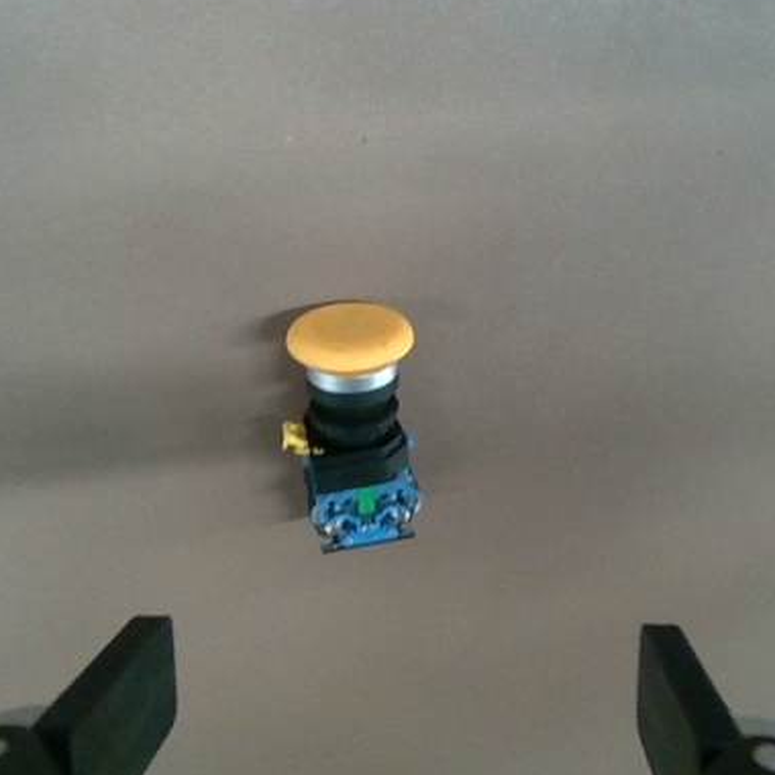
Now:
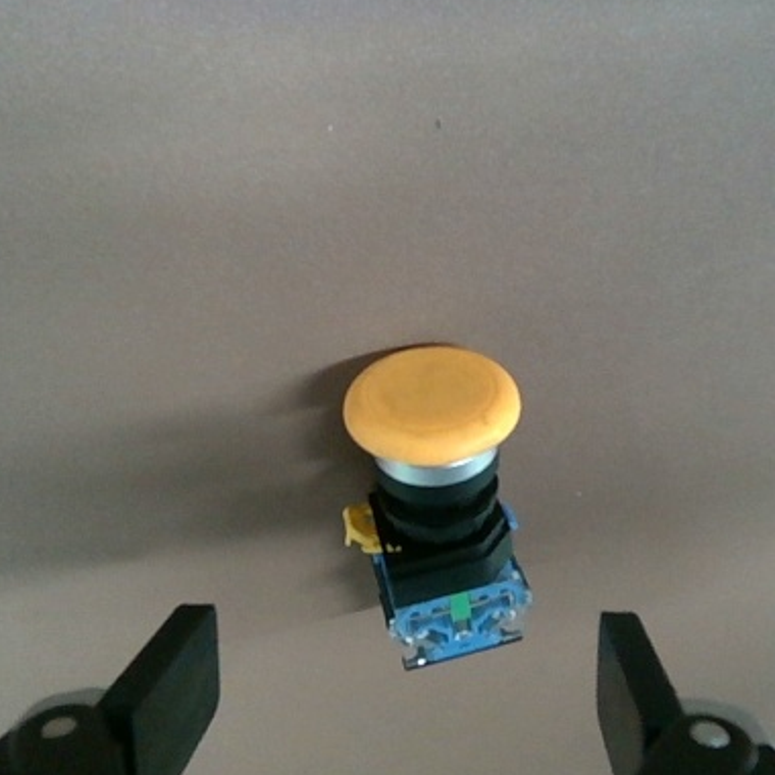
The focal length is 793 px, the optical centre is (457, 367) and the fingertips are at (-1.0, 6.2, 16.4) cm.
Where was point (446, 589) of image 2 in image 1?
[356, 482]
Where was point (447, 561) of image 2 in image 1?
[356, 459]
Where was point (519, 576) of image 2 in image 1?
[412, 479]
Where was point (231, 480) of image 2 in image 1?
[186, 403]
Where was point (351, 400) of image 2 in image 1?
[292, 331]
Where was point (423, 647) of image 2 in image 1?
[337, 534]
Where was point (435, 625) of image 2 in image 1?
[347, 515]
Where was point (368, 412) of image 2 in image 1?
[302, 335]
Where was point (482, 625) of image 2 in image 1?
[383, 519]
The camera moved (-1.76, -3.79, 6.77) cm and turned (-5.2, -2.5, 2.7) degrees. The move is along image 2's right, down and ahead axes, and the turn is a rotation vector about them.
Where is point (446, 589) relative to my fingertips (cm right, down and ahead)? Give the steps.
Match in image 1: (356, 482)
Lens distortion: small
Corrected for the turn = (356, 482) rotated by (5.2, 2.5, -2.7) degrees = (396, 413)
Parallax in y = 413 − 589 = -176 px
Pixels from centre = 413 − 367 = 46 px
Depth = (focal length × move down − pixels from centre × move ahead) ÷ parallax = (793 × (-3.79) − 46 × 6.77) ÷ (-176) = (-3005.47 − 311.42) ÷ (-176) = -3316.89 ÷ (-176) = 18.8 cm
Right of the camera = (x − centre x) × depth ÷ focal length = (446 − 457) × 18.8 ÷ 793 = -0.3 cm
Down from the camera = (y − centre y) × depth ÷ focal length = (589 − 367) × 18.8 ÷ 793 = 5.3 cm
From the fingertips = (right, down, depth) − fingertips = (-0.3, 5.3, 18.8) − (-1.0, 6.2, 16.4) = (0.7, -0.9, 2.4) cm
Between the fingers? no
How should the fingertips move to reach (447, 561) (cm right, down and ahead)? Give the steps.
Match in image 1: (356, 459)
Lens distortion: small
Corrected for the turn = (356, 459) rotated by (5.2, 2.5, -2.7) degrees = (394, 390)
Parallax in y = 390 − 561 = -171 px
Pixels from centre = 390 − 367 = 23 px
Depth = (focal length × move down − pixels from centre × move ahead) ÷ parallax = (793 × (-3.79) − 23 × 6.77) ÷ (-171) = (-3005.47 − 155.71) ÷ (-171) = -3161.18 ÷ (-171) = 18.5 cm
Right of the camera = (x − centre x) × depth ÷ focal length = (447 − 457) × 18.5 ÷ 793 = -0.2 cm
Down from the camera = (y − centre y) × depth ÷ focal length = (561 − 367) × 18.5 ÷ 793 = 4.5 cm
From the fingertips = (right, down, depth) − fingertips = (-0.2, 4.5, 18.5) − (-1.0, 6.2, 16.4) = (0.8, -1.7, 2.1) cm
Between the fingers? no
